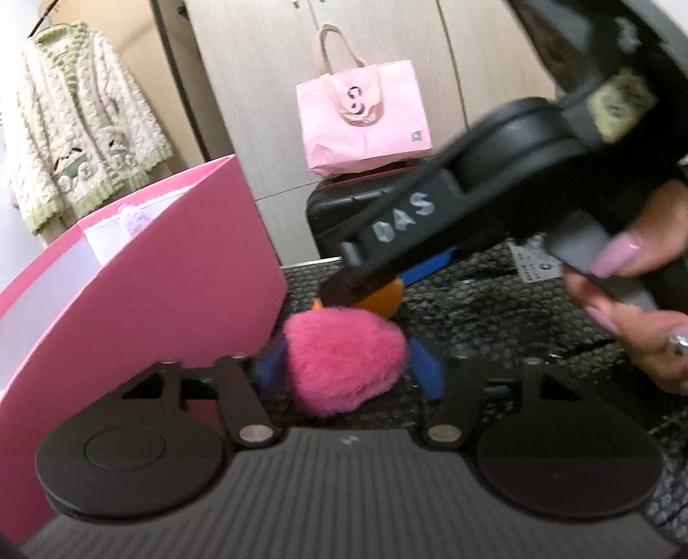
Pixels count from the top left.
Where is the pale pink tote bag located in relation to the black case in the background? The pale pink tote bag is on top of the black case.
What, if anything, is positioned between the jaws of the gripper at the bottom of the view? A fuzzy pink ball is positioned between the gripper's jaws.
I want to know how far the fuzzy pink pom-pom near (344, 361) is from the camera. (in mm) Reply in plain English. Roughly 125 millimetres from the viewpoint.
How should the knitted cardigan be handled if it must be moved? The cardigan should be lifted by its hanger so that its knit is not snagged or stretched.
